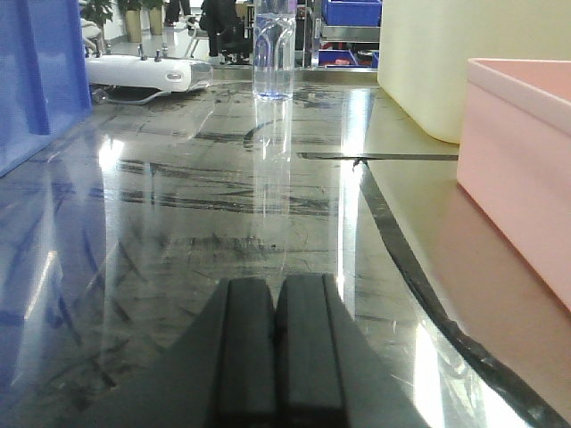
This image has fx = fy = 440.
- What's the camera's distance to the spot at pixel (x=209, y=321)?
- Approximately 87 mm.
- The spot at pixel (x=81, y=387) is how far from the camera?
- Approximately 186 mm.
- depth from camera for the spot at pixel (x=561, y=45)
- Approximately 416 mm.
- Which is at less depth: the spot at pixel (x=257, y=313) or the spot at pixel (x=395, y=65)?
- The spot at pixel (x=257, y=313).
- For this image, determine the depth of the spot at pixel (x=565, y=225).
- Approximately 237 mm.
